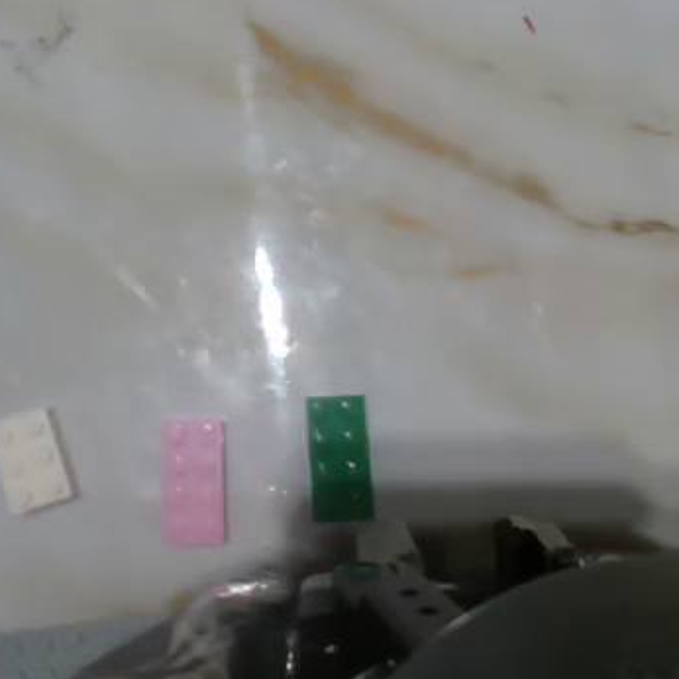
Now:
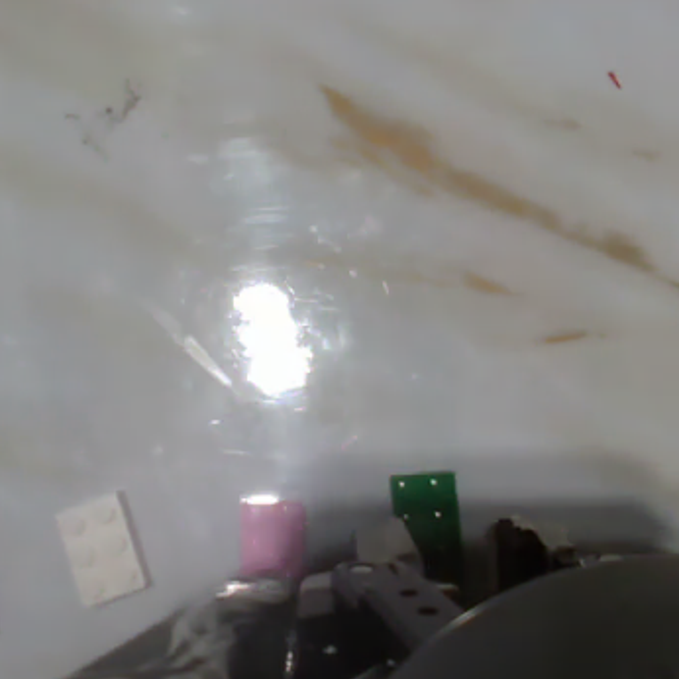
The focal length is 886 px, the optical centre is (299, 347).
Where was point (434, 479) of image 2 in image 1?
[346, 402]
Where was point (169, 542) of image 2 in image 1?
[97, 456]
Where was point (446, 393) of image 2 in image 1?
[362, 322]
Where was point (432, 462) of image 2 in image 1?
[349, 386]
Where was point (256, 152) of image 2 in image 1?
[186, 86]
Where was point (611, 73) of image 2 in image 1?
[526, 17]
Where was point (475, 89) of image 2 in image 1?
[399, 30]
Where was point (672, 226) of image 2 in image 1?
[581, 168]
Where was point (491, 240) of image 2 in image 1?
[409, 177]
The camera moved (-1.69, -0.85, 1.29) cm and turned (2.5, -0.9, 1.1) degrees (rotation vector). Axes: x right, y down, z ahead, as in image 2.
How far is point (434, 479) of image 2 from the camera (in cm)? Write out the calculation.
Match in image 1: (346, 402)
Lens distortion: small
Without the rotation = (346, 402) rotated by (-2.5, 0.9, -1.1) degrees = (362, 440)
Parallax in x = 362 − 434 = -72 px
Pixels from centre = 362 − 299 = 63 px
Depth = (focal length × move right − pixels from centre × move ahead) / parallax = (886 × (-1.69) − 63 × 1.29) / (-72) = (-1497.34 − 81.27) / (-72) = -1578.61 / (-72) = 21.9 cm
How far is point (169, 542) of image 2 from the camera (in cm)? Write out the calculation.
Match in image 1: (97, 456)
Lens distortion: small
Without the rotation = (97, 456) rotated by (-2.5, 0.9, -1.1) degrees = (113, 499)
Parallax in x = 113 − 169 = -56 px
Pixels from centre = 113 − 299 = -186 px
Depth = (focal length × move right − pixels from centre × move ahead) / parallax = (886 × (-1.69) − (-186) × 1.29) / (-56) = (-1497.34 − (-239.94)) / (-56) = -1257.4 / (-56) = 22.5 cm
